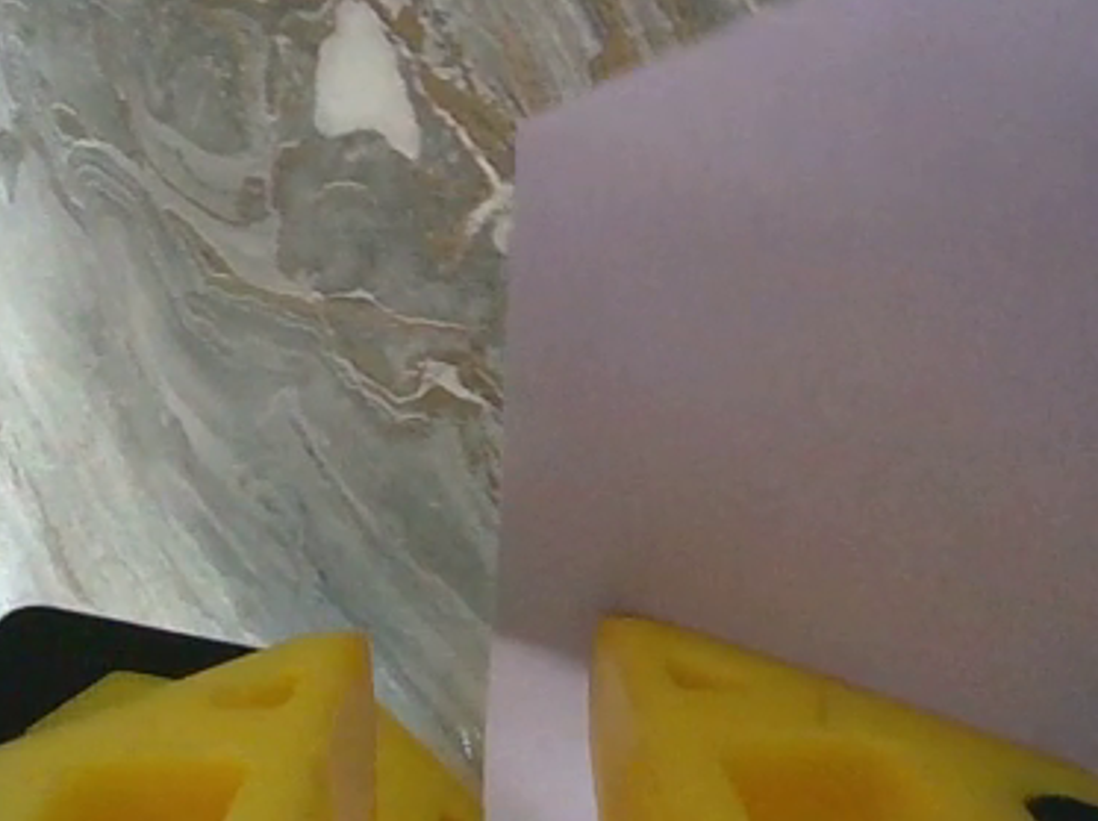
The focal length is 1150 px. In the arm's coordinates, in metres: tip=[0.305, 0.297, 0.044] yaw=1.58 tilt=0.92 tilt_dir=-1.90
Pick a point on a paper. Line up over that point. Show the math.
Paper: at (961, 304)
Going straight down, the gripper lands at: (558, 646)
Gap right in the picture ≈ 0.030 m
Gap up in the picture ≈ 0.034 m
Picture right, in the arm's axes = (cos(yaw), sin(yaw)) = (cos(1.58), sin(1.58)) = (-0.009, 1.000)
Picture up, in the arm's axes = (-sin(yaw), cos(yaw)) = (-1.000, -0.009)
Move = gap right × picture right + gap up × picture up = 0.030 × (-0.009, 1.000) + 0.034 × (-1.000, -0.009) = (-0.034, 0.030) m
Target = tip + move = (0.305, 0.297) + (-0.034, 0.030) = (0.271, 0.327) m
Length of the move = √((-0.034)² + 0.030²) = 0.045 m
Lined up already (within 0.02 m)? 0.045 ≥ 0.02, so no
